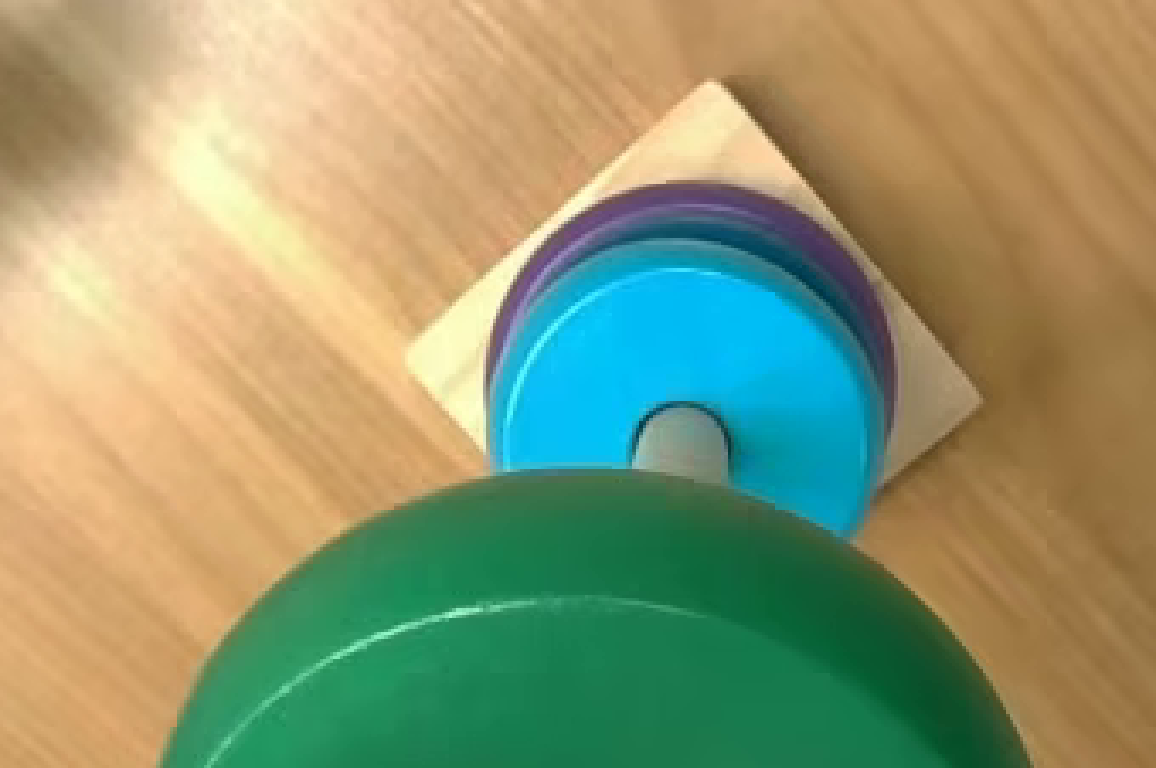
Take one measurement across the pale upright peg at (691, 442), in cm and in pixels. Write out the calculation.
Physical span ≈ 1.4 cm
Opposite edges: (636, 432), (729, 450)
Span in pixels = sqrt((729 - 636)^2 + (450 - 432)^2) = 95 px
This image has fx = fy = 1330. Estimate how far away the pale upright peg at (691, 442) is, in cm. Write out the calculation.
Depth = focal length * physical span / span in pixels = 1330 * 1.4 / 95 = 19.6 cm
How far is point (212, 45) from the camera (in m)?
0.273
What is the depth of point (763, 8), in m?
0.264
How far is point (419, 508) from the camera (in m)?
0.088
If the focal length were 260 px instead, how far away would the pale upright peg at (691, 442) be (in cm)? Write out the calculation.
Depth = focal length * physical span / span in pixels = 260 * 1.4 / 95 = 3.8 cm
